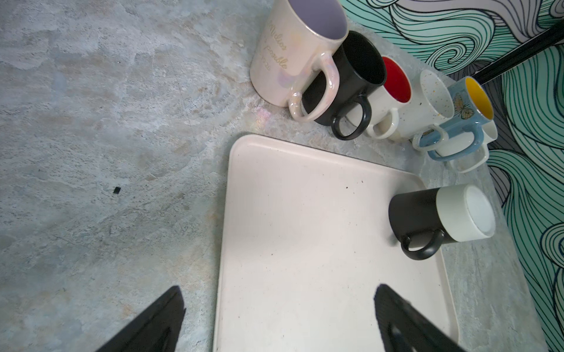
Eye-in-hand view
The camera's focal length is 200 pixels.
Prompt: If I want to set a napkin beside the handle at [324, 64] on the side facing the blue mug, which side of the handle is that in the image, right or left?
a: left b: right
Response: b: right

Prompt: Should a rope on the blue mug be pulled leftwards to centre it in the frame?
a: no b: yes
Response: b: yes

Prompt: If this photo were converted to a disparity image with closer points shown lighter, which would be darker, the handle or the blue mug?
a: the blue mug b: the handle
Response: a: the blue mug

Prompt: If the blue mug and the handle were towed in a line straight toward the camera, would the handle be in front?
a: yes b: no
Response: a: yes

